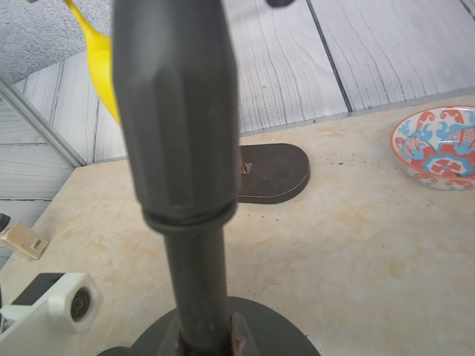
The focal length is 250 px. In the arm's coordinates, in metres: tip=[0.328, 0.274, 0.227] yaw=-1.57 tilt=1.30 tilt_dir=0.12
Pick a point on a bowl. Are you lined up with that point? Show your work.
Bowl: at (458, 146)
Going straight down, the gripper lands: below the image
Error right in the image ≈ 0.254 m
Error up in the image ≈ 0.222 m
Image right, in the arm's axes = (cos(yaw), sin(yaw)) = (cos(-1.57), sin(-1.57)) = (0.001, -1.000)
Image up, in the arm's axes = (-sin(yaw), cos(yaw)) = (1.000, 0.001)
Move = error right × image right + error up × image up = 0.254 × (0.001, -1.000) + 0.222 × (1.000, 0.001) = (0.222, -0.254) m
Target = tip + move = (0.328, 0.274) + (0.222, -0.254) = (0.550, 0.020) m
Length of the move = √(0.222² + (-0.254)²) = 0.337 m
Lined up (within 0.02 m)? 0.337 ≥ 0.02, so no
